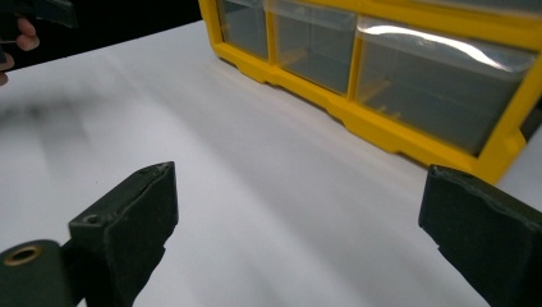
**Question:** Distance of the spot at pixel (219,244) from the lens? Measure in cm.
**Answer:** 19.6 centimetres

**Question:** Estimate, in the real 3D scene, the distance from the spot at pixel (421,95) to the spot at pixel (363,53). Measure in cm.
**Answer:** 5.9 centimetres

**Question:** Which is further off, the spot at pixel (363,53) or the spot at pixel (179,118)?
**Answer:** the spot at pixel (179,118)

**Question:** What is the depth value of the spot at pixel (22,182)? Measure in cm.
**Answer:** 26.1 centimetres

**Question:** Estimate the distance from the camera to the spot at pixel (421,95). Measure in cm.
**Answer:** 21.7 centimetres

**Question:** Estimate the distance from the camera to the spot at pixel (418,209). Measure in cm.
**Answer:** 20.4 centimetres

